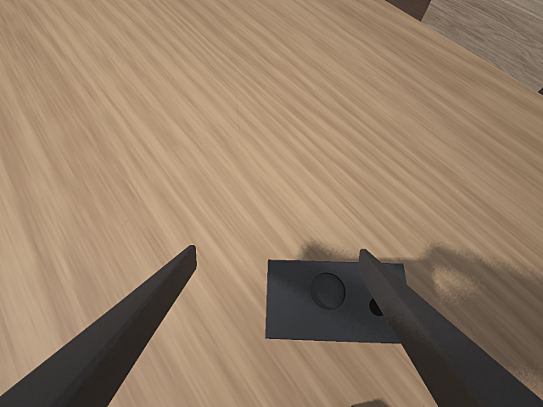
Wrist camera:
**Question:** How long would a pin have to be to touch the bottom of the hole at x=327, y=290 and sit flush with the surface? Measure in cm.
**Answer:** 0.4

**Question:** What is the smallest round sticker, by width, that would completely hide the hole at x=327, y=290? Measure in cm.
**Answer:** 2.2

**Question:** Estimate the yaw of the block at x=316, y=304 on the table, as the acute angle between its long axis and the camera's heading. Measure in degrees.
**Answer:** 86

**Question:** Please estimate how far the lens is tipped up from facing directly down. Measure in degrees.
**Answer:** 23

